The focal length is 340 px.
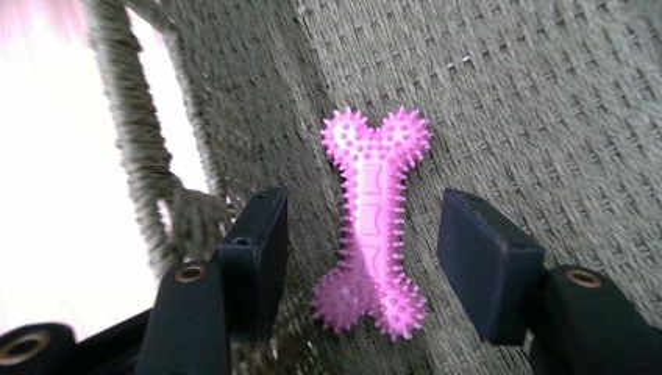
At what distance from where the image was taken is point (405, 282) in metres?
0.170

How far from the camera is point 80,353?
5.7cm

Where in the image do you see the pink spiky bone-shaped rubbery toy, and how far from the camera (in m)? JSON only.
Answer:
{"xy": [373, 224], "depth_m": 0.169}

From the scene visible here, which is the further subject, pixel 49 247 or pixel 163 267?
pixel 49 247

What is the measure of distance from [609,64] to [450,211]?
16.3cm

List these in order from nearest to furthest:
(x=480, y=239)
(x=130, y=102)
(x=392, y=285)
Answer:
(x=480, y=239), (x=130, y=102), (x=392, y=285)

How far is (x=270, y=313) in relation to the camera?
0.080 metres

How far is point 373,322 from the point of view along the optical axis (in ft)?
0.634

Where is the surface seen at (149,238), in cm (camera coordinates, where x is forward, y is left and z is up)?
(9.4, 5.0, -1.4)

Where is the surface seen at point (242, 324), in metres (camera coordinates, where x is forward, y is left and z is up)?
(0.074, 0.019, -0.030)

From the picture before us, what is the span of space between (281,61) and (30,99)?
20.6 cm

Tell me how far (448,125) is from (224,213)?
135 millimetres

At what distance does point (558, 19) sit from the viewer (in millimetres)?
190

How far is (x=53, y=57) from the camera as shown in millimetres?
260

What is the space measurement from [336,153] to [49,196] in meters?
0.224

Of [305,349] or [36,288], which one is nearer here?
[305,349]

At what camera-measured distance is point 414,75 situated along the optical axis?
20.4cm

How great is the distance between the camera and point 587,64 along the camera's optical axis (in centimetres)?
18.7
